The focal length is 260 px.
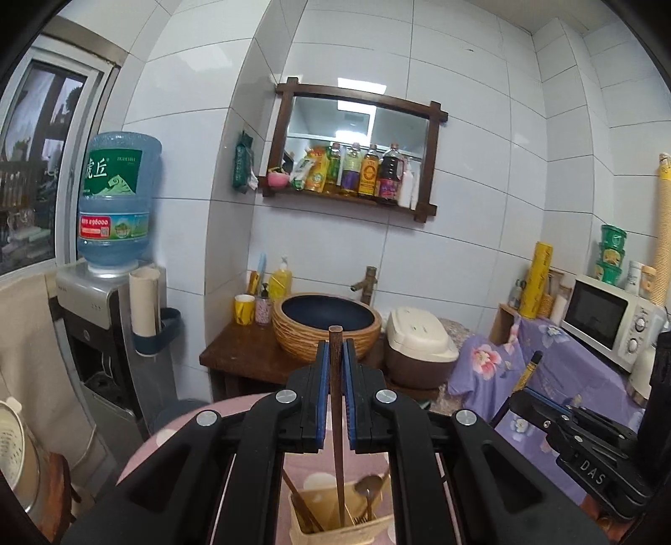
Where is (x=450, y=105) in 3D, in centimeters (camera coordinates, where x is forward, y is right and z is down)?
(92.2, 54.2, -83.3)

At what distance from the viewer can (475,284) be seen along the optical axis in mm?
1133

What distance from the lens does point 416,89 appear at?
91.0 centimetres

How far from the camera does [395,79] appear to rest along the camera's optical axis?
90.0 cm

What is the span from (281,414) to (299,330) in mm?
685

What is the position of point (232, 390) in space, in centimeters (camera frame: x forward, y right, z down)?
(77.1, -35.3, 37.6)

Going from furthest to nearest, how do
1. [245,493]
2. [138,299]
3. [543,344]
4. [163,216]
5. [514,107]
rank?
[514,107]
[543,344]
[163,216]
[138,299]
[245,493]

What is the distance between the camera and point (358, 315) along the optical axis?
0.988 meters

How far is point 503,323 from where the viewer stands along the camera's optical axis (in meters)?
1.116

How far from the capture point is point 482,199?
3.386ft

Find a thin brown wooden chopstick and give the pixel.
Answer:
(336,403)

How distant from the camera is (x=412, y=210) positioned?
38.67 inches

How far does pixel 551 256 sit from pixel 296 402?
1283 mm

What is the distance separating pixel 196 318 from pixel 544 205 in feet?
5.616

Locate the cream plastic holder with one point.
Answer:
(331, 533)

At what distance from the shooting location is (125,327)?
20.49 inches

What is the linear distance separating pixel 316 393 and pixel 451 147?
1231mm

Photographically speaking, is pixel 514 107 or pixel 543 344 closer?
pixel 543 344

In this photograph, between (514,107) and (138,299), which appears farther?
(514,107)
